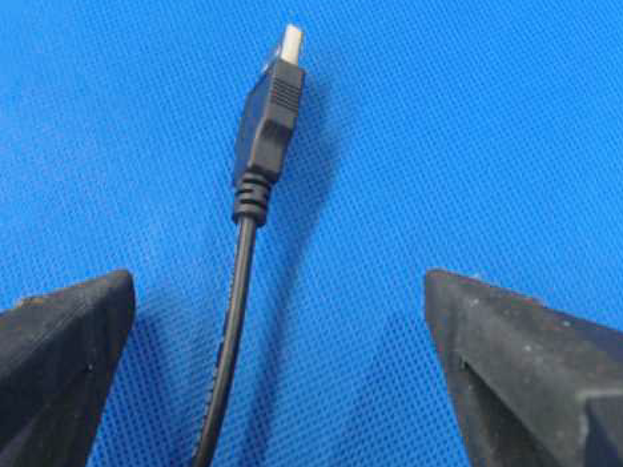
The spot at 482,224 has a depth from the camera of 182 millimetres.
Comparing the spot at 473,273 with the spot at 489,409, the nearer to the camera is the spot at 489,409.
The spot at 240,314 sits 151 millimetres from the camera.
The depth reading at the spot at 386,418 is 161 millimetres.
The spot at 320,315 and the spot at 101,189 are 53 millimetres apart.
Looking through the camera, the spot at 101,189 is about 179 millimetres away.
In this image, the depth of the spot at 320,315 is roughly 170 millimetres.
